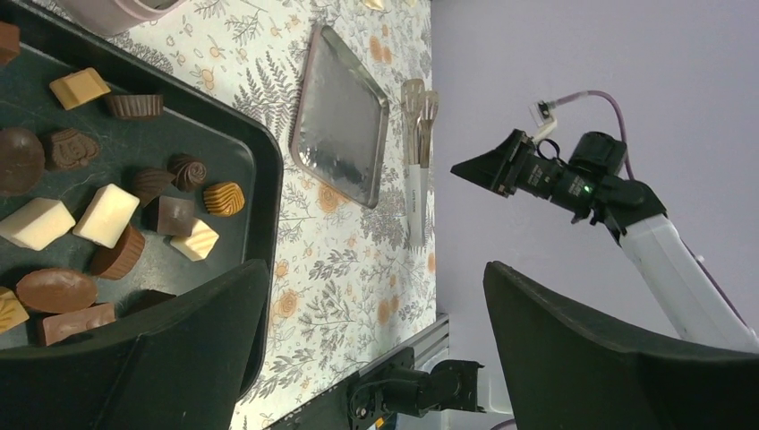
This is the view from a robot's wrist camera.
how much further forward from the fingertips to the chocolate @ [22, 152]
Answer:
Roughly 7.5 cm
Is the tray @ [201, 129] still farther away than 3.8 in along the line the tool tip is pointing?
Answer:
Yep
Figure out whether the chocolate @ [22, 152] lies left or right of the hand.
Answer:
Left
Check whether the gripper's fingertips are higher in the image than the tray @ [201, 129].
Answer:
Nope
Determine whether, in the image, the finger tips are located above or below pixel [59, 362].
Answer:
Above
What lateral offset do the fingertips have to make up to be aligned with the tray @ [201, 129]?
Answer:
Left: 14.7 cm
